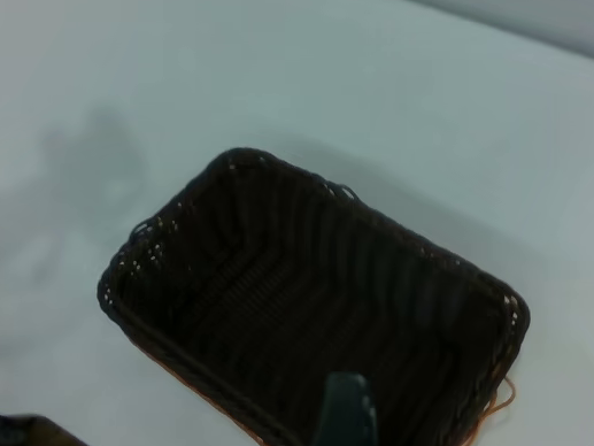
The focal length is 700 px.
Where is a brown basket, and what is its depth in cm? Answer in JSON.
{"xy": [265, 282], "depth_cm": 68.7}
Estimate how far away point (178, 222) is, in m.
0.626
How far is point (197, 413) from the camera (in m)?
0.663
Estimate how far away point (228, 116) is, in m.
0.780
